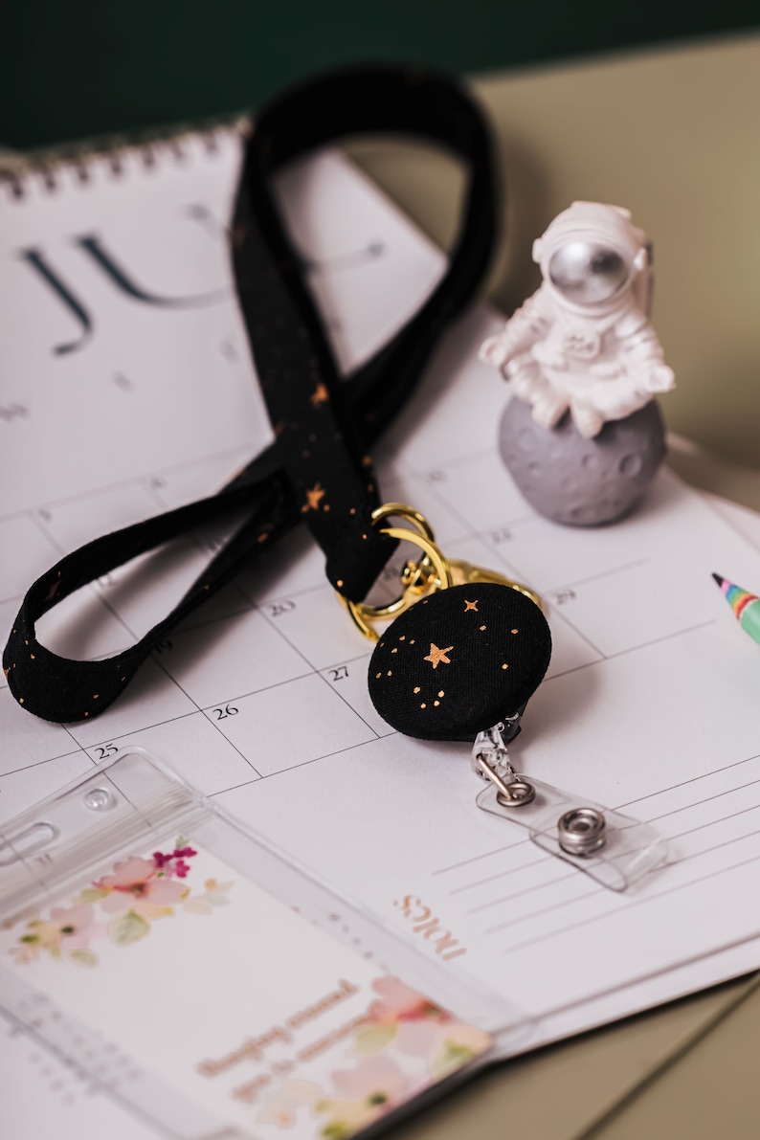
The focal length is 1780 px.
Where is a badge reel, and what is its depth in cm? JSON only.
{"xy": [492, 684], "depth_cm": 34.5}
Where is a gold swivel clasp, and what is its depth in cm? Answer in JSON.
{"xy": [422, 571], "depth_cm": 37.8}
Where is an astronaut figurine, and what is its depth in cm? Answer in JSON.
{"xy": [585, 366], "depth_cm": 38.1}
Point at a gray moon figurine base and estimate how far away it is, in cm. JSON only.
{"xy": [582, 463], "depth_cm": 38.9}
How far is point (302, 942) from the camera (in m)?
0.323
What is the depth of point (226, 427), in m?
0.444
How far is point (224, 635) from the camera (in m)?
0.382
